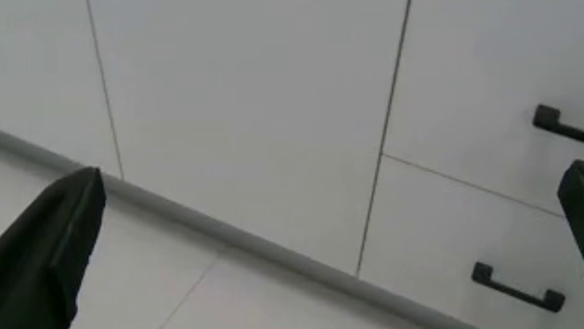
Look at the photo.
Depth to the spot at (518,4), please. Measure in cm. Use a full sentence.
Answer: The distance from the camera to the spot at (518,4) comes out to 51.0 centimeters.
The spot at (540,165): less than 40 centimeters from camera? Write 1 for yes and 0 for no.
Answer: 0
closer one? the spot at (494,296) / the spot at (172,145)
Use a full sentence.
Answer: From the camera's viewpoint, the closer of the spot at (494,296) and the spot at (172,145) is the spot at (494,296).
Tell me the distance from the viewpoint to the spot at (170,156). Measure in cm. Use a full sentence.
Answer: From the viewpoint of this photo, the spot at (170,156) is 82.1 centimeters away.
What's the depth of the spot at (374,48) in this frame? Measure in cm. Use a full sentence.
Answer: From the lens, the spot at (374,48) is about 59.5 centimeters away.
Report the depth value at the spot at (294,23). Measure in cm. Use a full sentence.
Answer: The spot at (294,23) sits 62.2 centimeters from the camera.
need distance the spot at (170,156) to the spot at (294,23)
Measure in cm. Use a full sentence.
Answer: The actual distance between the spot at (170,156) and the spot at (294,23) is close to 29.1 centimeters.
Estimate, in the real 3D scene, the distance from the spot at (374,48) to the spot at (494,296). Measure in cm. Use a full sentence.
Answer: The spot at (374,48) and the spot at (494,296) are 32.3 centimeters apart.
